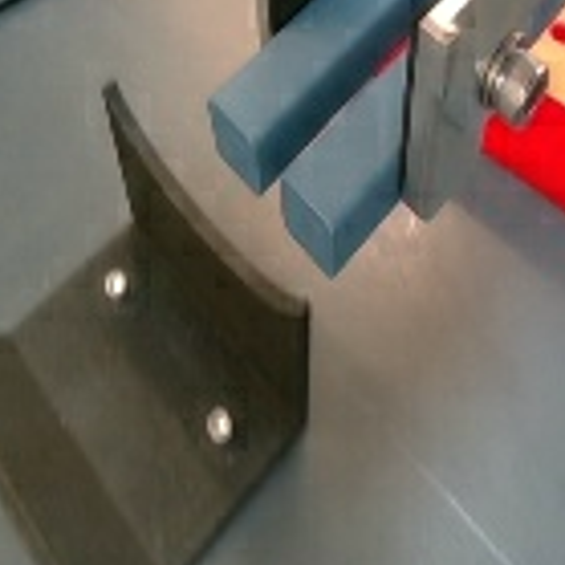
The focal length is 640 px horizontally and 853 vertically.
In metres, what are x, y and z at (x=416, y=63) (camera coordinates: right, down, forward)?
(0.026, -0.032, 0.118)

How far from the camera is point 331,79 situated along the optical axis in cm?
14.7

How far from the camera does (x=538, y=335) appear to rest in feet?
0.997

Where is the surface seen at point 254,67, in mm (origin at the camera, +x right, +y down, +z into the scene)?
(-7, -38, 147)

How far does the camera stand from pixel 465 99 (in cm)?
12.2

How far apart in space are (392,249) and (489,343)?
0.061 metres

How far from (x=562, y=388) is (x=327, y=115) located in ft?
0.653

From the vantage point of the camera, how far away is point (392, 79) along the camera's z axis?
0.143m

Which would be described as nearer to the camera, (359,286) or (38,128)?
(359,286)

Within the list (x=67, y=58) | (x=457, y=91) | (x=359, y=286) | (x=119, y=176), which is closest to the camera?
(x=457, y=91)

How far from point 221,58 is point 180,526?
8.56 inches

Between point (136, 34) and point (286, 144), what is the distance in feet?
0.943

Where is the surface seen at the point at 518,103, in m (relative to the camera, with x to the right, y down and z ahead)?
(0.044, -0.025, 0.113)

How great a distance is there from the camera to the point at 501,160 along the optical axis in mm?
349

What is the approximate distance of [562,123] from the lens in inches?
12.10

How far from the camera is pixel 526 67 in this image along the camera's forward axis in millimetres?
112

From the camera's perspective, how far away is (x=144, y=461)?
275 millimetres

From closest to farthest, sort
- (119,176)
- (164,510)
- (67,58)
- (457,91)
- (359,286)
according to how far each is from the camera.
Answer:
(457,91)
(164,510)
(359,286)
(119,176)
(67,58)

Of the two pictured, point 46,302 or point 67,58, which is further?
point 67,58

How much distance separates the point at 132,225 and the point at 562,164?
224 millimetres

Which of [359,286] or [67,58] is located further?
[67,58]

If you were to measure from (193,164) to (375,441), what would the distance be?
153mm

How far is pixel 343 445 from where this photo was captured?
284 mm
